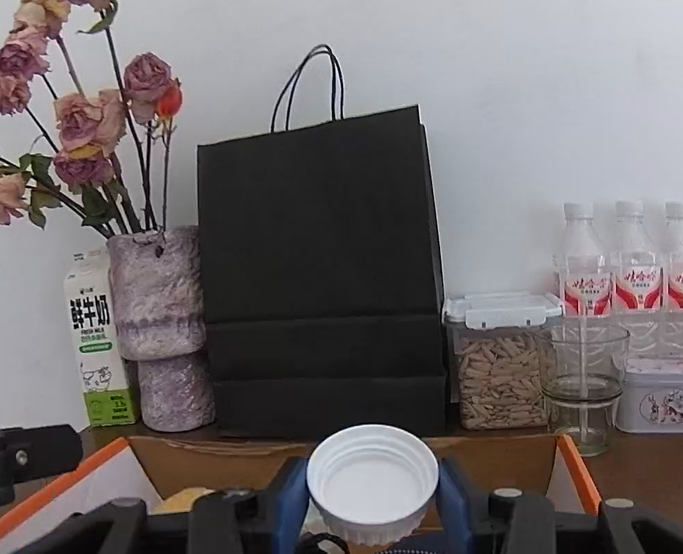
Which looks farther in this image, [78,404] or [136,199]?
[78,404]

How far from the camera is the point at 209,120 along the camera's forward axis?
65.8cm

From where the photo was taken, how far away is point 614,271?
507mm

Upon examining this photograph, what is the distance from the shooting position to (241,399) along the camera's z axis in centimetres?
54.9

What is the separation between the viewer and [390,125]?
0.484 m

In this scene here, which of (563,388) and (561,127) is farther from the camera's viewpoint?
(561,127)

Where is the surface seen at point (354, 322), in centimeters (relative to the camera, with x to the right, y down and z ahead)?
(1.3, 4.6, 51.1)

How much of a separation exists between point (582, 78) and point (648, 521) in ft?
1.948

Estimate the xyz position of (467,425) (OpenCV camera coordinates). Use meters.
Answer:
(0.129, 0.151, 0.499)

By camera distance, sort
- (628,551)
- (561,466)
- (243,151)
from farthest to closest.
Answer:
(243,151) > (561,466) > (628,551)

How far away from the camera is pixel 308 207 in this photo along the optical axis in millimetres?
521

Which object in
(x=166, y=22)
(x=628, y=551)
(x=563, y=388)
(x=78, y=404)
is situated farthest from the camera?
(x=78, y=404)

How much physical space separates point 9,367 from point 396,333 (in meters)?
0.754

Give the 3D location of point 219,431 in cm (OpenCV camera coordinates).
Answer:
(-14.2, 17.4, 55.6)

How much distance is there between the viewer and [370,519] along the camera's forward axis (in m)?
0.122

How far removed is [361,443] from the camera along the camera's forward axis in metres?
0.142

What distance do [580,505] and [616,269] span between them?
35.8 centimetres

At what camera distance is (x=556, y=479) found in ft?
0.934

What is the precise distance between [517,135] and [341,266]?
0.262 meters

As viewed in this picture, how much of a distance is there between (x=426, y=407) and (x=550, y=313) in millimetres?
155

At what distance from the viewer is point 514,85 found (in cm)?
55.9

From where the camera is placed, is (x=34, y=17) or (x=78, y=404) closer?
(x=34, y=17)

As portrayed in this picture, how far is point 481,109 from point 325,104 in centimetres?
18.8
